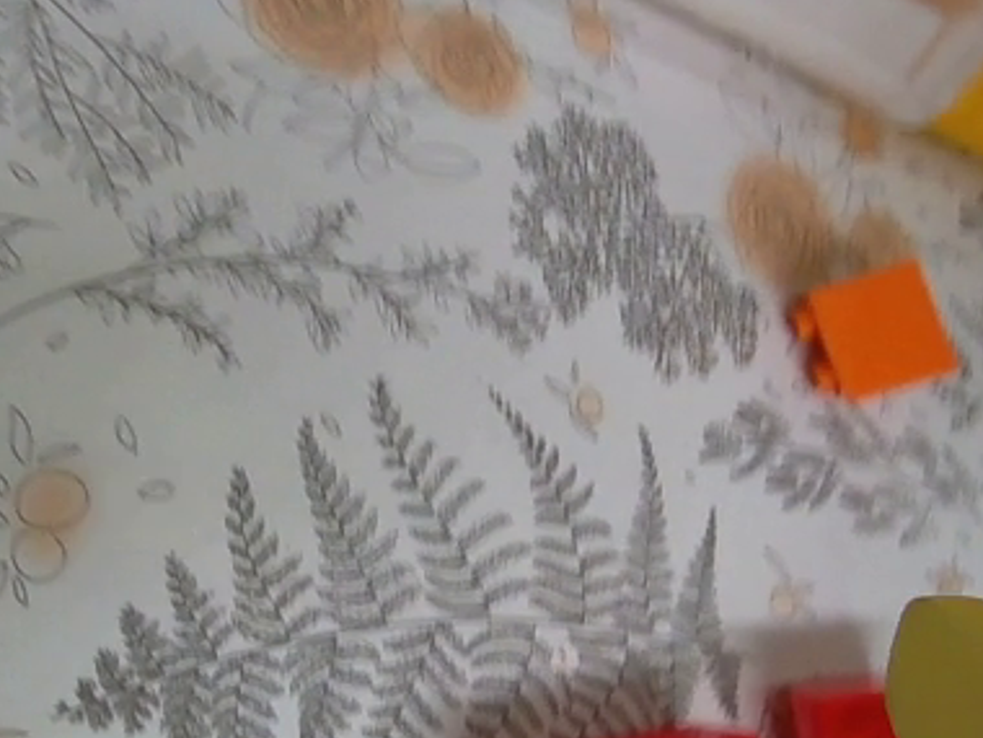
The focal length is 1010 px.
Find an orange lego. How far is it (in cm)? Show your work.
Position in the image: (870, 330)
Opposite edges: (855, 277), (890, 389)
Size in the image = √((890 − 855)² + (389 − 277)²) = 117 px
Physical size ≈ 3.0 cm
Distance from the camera = focal length × physical size ÷ size in the image = 1010 × 3.0 ÷ 117 = 25.9 cm
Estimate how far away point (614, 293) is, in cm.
25.5
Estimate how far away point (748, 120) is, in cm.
29.4
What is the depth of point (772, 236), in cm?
28.6
